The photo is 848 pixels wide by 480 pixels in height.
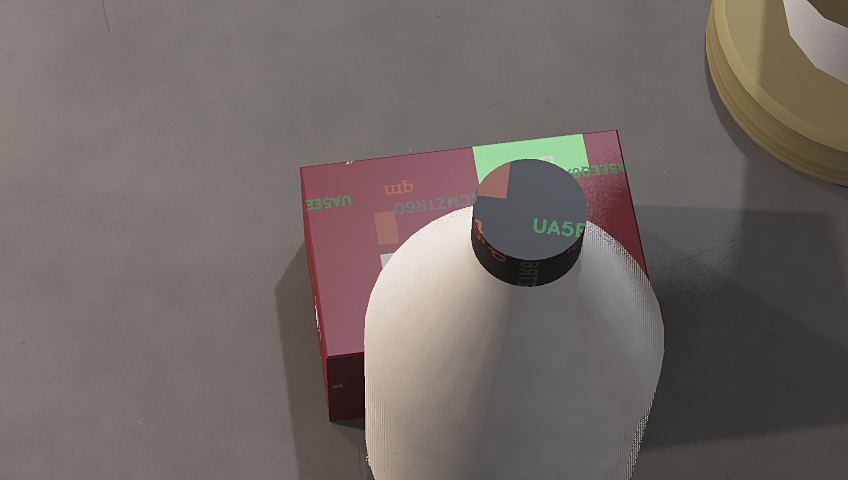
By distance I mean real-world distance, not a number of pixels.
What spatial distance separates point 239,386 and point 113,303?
64 mm

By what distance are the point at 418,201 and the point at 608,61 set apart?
0.481 ft

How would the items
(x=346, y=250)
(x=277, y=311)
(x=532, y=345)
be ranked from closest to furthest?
(x=532, y=345)
(x=346, y=250)
(x=277, y=311)

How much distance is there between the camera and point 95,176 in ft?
3.090

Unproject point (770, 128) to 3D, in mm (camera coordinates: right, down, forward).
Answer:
(144, -46, 933)

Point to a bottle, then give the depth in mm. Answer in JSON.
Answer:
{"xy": [511, 342], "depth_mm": 610}

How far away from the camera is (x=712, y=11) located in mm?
955

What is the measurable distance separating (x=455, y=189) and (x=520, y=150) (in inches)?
1.22

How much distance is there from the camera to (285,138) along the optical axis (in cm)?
95.2

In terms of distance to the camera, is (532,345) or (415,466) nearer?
(532,345)

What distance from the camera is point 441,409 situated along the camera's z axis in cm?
63.1

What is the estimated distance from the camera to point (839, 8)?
848 millimetres

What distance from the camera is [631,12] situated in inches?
38.72

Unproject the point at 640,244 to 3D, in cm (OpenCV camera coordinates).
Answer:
(8.3, 0.2, 86.1)

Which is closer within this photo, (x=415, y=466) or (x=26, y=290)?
(x=415, y=466)

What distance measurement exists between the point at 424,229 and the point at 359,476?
239 millimetres

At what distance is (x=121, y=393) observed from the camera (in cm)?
89.7

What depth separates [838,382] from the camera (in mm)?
905
